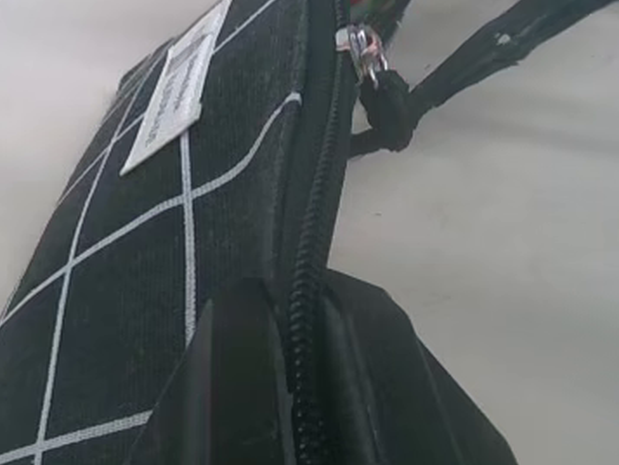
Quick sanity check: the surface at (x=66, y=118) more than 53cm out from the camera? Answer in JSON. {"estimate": false}
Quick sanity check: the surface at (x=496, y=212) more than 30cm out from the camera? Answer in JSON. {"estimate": false}
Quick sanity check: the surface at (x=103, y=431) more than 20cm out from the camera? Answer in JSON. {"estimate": false}
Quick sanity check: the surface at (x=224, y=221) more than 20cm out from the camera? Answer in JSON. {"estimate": false}
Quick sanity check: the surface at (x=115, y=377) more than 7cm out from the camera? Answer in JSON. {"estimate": true}
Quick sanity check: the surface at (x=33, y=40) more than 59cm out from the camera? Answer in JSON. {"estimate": false}
